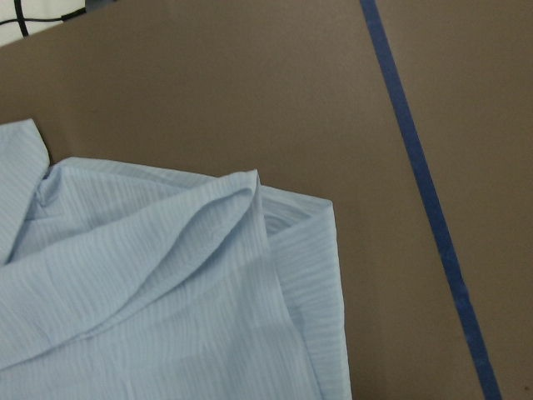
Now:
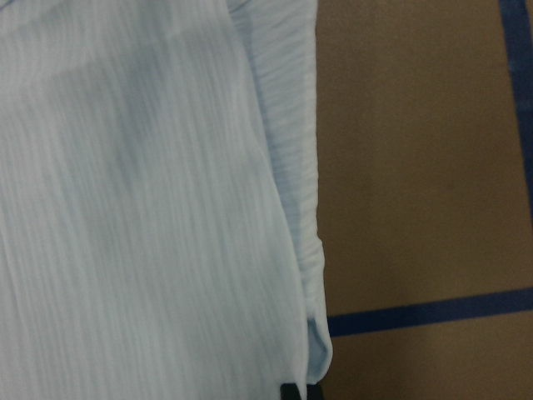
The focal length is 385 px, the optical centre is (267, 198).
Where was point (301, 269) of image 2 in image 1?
out of view
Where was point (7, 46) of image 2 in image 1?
[147, 334]
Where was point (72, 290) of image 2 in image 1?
out of view
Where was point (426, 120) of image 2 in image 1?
[417, 370]
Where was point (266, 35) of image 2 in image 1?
[313, 331]
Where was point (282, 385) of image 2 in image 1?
out of view
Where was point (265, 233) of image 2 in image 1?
out of view
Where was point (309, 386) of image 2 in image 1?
out of view
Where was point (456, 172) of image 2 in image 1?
out of view
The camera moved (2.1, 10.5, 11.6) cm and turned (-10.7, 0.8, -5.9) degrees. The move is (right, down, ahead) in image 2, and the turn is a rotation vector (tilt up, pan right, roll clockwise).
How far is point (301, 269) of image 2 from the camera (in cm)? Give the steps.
In image 1: out of view, so can't triangulate
Depth by eye ≈ 15.7 cm
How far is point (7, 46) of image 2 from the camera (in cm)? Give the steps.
In image 1: (147, 334)
Lens distortion: small
Without the rotation = (147, 334) rotated by (10.7, -0.8, 5.9) degrees = (137, 245)
Parallax in y = 245 - 46 = 199 px
Pixels from centre = 245 - 198 = 47 px
Depth = (focal length * move down - pixels from centre * move ahead) / parallax = (385 * 10.5 - 47 * 11.6) / 199 = (4042.5 - 545.2) / 199 = 3497.3 / 199 = 17.6 cm
